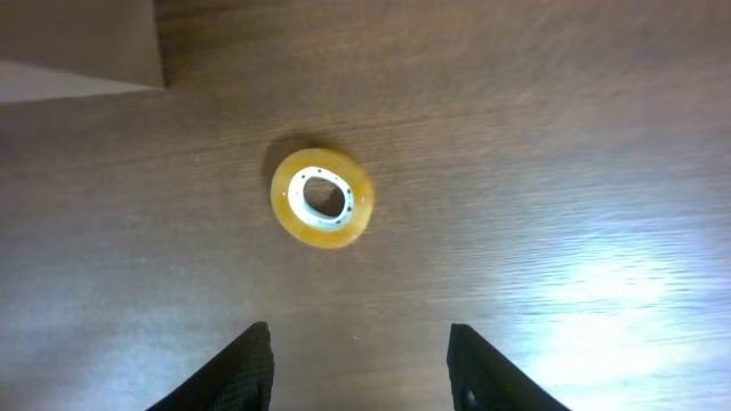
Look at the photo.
Input: Does the extended centerline of the gripper come within 2.6 cm of the big tape roll @ column 326, row 232?
Output: no
Input: By how much should the gripper move forward to bring its tips level with the big tape roll @ column 326, row 232 in cm? Leave out the unit.
Output: 11.3
